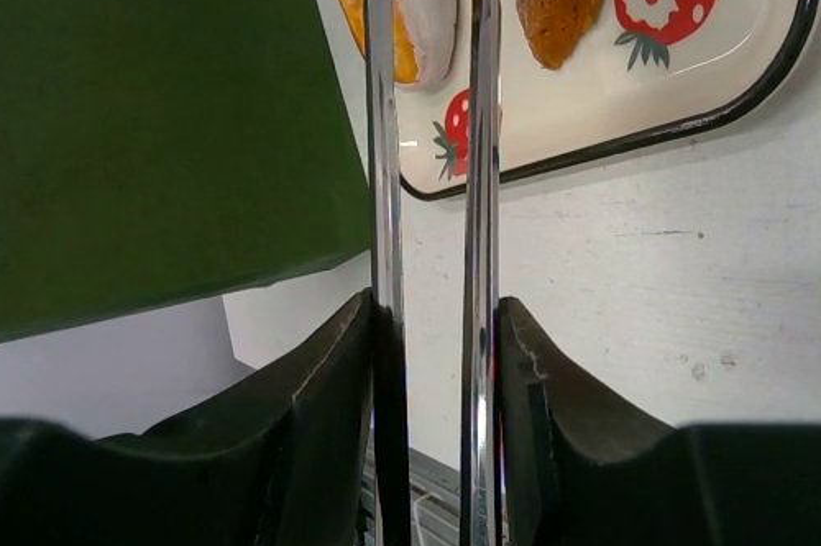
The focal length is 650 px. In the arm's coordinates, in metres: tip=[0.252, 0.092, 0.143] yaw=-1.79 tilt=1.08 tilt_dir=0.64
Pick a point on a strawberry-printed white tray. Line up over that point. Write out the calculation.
Strawberry-printed white tray: pixel (713, 2)
Spot straight below the gripper: (755, 228)
Offset right in the picture ≈ -0.022 m
Offset up in the picture ≈ 0.075 m
Picture right, in the arm's axes = (cos(yaw), sin(yaw)) = (cos(-1.79), sin(-1.79)) = (-0.217, -0.976)
Picture up, in the arm's axes = (-sin(yaw), cos(yaw)) = (0.976, -0.217)
Move = offset right × picture right + offset up × picture up = -0.022 × (-0.217, -0.976) + 0.075 × (0.976, -0.217) = (0.078, 0.005) m
Goal = tip + move = (0.252, 0.092) + (0.078, 0.005) = (0.330, 0.097) m
Distance to move = √(0.078² + 0.005²) = 0.078 m
Lined up before moving (within 0.02 m)? 0.078 ≥ 0.02, so no
